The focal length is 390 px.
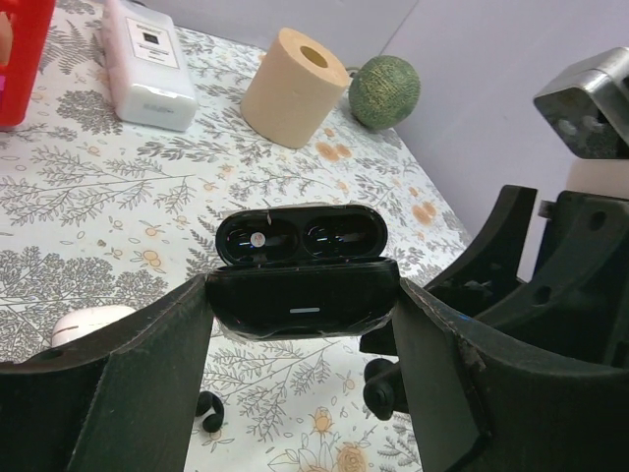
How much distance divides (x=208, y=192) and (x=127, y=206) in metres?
0.08

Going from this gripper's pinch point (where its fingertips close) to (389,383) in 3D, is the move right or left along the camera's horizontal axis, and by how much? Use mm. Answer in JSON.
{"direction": "right", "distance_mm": 36}

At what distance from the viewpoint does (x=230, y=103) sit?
1.665ft

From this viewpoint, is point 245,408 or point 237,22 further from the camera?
point 237,22

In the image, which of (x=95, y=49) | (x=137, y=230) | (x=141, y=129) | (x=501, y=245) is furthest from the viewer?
(x=95, y=49)

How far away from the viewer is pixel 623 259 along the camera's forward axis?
5.18 inches

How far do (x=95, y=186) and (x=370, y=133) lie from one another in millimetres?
495

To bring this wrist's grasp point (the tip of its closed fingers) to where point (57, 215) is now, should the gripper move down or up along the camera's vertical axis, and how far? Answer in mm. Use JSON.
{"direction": "up", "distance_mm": 36}

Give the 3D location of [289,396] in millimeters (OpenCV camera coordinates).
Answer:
(-14, 126, 307)

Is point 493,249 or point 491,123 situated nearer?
point 493,249

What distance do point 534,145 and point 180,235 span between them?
0.58 meters

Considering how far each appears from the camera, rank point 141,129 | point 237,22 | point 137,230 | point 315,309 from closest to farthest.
point 315,309, point 137,230, point 141,129, point 237,22

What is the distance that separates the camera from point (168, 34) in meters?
0.44

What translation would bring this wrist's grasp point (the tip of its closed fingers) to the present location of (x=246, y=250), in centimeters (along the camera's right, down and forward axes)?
(-2.2, -1.4, 0.0)

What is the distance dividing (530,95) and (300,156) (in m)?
0.41

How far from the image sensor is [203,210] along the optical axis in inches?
14.70

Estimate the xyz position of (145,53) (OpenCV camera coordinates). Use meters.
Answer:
(-0.166, -0.192, 0.394)

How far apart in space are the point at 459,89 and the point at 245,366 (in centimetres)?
64.8

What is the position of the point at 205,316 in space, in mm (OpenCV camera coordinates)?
(-36, 27, 138)

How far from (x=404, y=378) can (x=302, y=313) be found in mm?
41

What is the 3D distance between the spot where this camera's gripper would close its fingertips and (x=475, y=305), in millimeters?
110

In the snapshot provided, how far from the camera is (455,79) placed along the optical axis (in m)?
0.72

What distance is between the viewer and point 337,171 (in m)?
0.55

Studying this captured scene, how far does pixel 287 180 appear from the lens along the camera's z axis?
0.48 m

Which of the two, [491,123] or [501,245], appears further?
[491,123]

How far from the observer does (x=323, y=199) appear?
494 mm

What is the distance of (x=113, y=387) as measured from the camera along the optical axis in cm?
7.3
